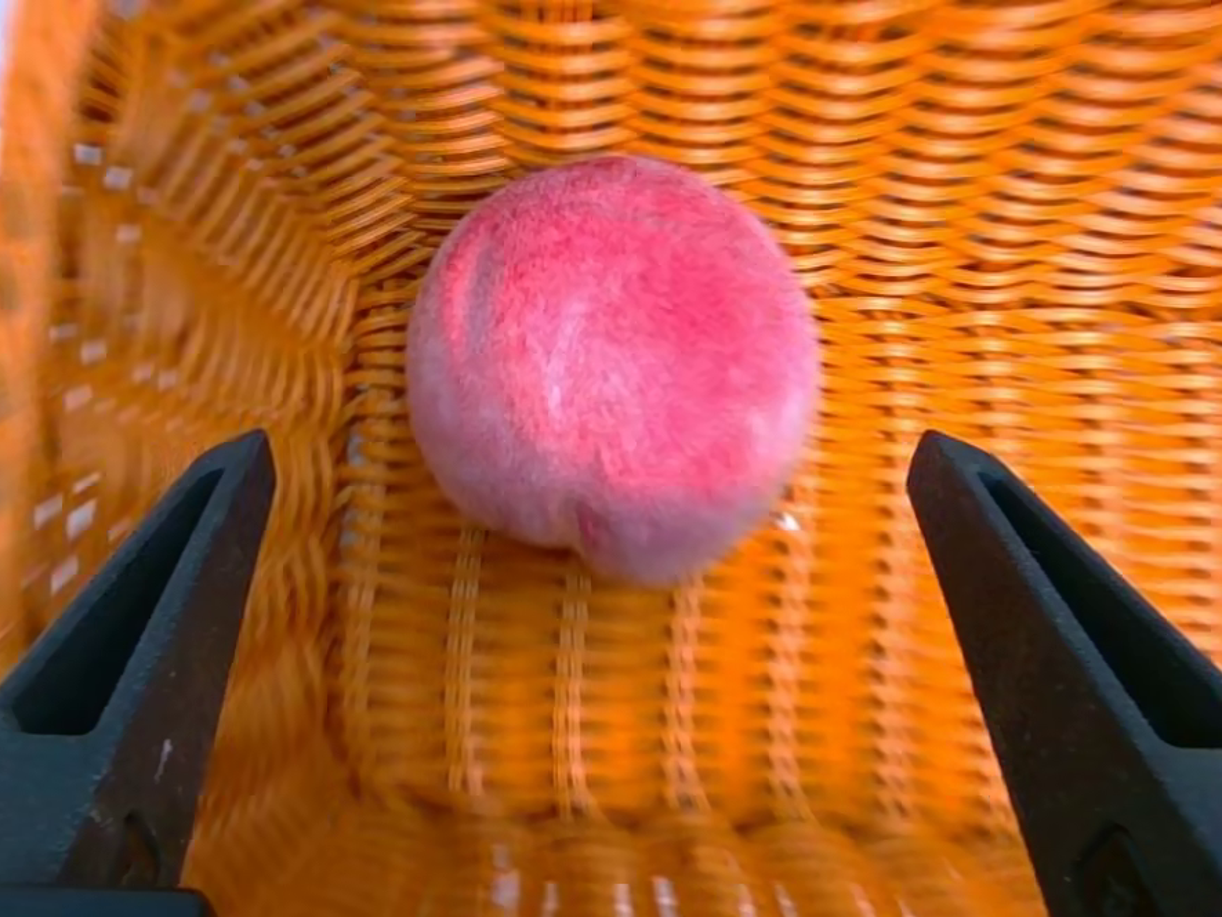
**Is the width of the peach at (611, 333) smaller than 10 centimetres? Return a boolean.**
true

**With the peach at (611, 333) as the reference, is the orange basket at (568, 775) down or up on screen?**
down

**to bring the orange basket at (568, 775) to the peach at (611, 333), closer to camera or farther from camera?**
closer

